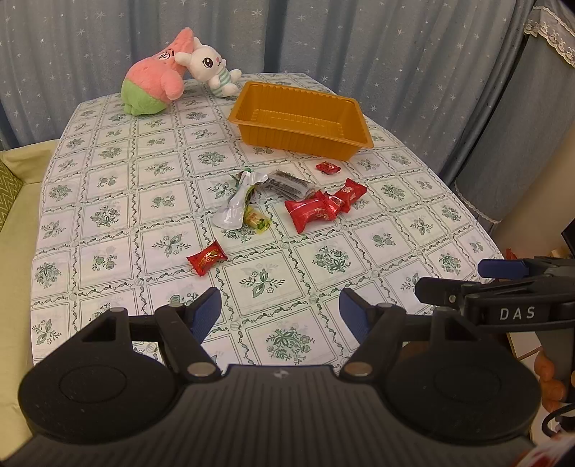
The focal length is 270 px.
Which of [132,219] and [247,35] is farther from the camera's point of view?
[247,35]

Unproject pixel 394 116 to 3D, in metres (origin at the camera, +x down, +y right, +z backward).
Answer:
(-0.531, 0.541, -1.117)

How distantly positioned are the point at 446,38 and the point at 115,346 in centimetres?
143.5

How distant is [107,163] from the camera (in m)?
0.432

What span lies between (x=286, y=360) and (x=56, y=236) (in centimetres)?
38.8

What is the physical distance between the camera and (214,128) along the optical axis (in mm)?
541

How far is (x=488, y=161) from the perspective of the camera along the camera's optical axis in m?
1.004

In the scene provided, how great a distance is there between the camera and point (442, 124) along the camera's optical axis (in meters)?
1.154

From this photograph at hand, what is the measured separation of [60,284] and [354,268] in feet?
1.382

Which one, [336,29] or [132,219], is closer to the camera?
[132,219]

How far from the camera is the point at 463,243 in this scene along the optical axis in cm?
42.3

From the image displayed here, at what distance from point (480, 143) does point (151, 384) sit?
1.542 meters

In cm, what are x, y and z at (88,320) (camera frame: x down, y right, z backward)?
(11.6, -23.8, -25.6)

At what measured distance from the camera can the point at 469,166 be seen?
3.782 feet

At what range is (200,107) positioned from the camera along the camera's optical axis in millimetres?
603

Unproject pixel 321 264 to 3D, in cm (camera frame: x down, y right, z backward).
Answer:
(5.0, 5.6, -36.3)

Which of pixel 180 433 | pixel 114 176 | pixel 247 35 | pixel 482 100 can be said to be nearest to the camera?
pixel 180 433

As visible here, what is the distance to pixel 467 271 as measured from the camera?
1.253 ft

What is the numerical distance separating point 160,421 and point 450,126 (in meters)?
1.539

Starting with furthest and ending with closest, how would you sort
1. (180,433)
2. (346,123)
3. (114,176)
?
1. (346,123)
2. (114,176)
3. (180,433)

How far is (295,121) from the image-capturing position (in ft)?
1.966

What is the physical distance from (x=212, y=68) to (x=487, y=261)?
67.5cm

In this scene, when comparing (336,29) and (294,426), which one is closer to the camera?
(294,426)
